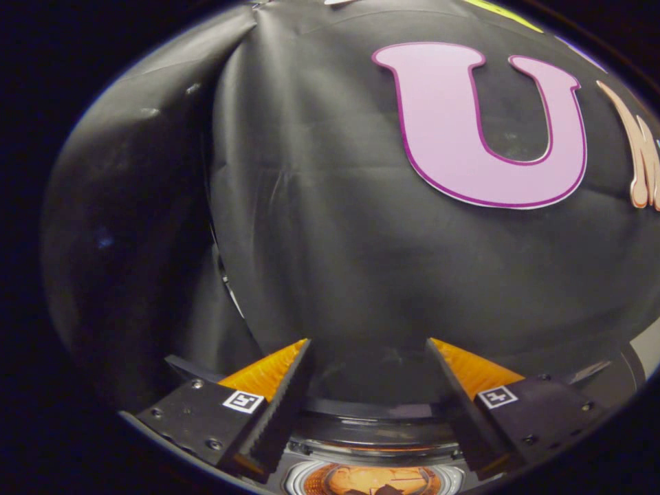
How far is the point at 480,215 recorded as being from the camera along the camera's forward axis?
0.237 m

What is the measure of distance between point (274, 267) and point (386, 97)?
29.6cm

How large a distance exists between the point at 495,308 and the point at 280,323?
0.326 metres

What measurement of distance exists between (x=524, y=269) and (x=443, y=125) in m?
0.252

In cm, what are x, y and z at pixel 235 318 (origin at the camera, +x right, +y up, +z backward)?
(-15.5, -12.4, -32.0)

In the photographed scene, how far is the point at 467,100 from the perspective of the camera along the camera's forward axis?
0.578ft

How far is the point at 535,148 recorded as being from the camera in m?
0.161

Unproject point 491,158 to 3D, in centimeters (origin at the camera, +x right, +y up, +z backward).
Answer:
(18.7, 12.9, -19.9)

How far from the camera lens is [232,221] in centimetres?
26.1

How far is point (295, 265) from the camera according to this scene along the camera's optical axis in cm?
32.3

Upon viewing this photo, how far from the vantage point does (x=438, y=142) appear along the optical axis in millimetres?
223

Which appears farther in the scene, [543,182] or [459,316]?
[459,316]

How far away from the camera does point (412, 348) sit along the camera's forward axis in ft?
1.061

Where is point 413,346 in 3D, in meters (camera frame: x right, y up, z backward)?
(0.132, -0.189, -0.322)

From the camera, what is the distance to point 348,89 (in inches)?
9.21

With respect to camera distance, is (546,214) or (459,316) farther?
(459,316)

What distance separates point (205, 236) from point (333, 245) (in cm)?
18.9

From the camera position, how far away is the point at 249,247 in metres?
0.270

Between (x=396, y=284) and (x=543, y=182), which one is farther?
(x=396, y=284)

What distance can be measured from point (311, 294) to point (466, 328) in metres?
0.255

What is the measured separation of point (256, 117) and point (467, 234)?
1.085ft
